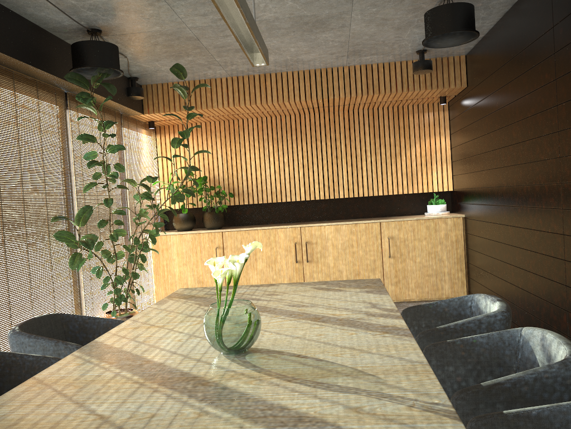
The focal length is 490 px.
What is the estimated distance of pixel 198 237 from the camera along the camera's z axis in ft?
25.6

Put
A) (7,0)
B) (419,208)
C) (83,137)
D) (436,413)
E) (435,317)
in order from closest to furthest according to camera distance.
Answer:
(436,413), (435,317), (7,0), (83,137), (419,208)

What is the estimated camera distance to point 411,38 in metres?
5.93

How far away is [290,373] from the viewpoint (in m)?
2.12

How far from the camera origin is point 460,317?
351 centimetres

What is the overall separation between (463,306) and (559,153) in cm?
174

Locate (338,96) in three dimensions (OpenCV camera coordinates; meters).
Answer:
(0.75, -1.66, 7.00)

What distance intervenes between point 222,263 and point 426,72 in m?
5.01

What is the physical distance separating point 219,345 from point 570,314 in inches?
130

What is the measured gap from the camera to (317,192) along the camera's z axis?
324 inches

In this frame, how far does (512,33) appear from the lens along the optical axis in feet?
16.7

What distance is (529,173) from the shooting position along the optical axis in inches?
192

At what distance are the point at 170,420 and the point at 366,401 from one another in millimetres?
701

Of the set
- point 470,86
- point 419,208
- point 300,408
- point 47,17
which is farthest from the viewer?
point 419,208

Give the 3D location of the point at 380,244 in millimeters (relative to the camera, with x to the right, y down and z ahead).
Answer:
(1451, 464, 7547)

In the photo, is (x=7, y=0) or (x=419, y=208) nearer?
(x=7, y=0)

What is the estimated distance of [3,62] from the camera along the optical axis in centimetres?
442

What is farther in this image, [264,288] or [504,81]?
[504,81]

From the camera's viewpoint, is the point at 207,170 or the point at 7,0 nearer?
the point at 7,0

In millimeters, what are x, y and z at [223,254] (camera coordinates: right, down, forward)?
(-979, 637, 7788)

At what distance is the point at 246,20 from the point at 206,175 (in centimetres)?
523

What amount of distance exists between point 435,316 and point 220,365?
1.86m

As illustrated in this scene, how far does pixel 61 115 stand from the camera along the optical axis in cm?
550
